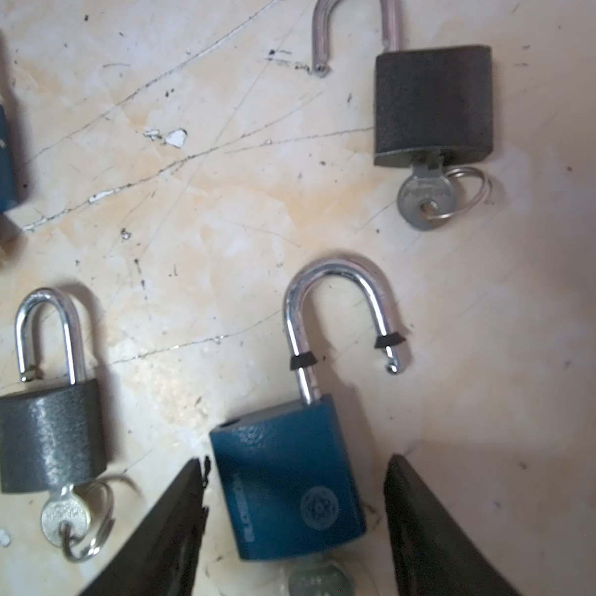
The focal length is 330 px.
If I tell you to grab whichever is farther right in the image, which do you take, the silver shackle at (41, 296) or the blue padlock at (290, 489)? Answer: the blue padlock
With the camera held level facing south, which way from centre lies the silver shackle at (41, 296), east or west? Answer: east
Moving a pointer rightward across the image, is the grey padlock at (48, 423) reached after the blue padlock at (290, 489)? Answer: no
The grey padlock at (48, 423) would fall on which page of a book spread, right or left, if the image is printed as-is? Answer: left
